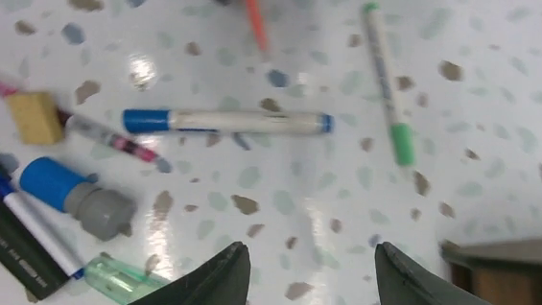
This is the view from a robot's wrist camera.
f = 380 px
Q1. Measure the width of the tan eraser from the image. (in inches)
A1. 1.0

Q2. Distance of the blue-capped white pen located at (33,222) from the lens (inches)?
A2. 10.0

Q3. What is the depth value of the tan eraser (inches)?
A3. 9.3

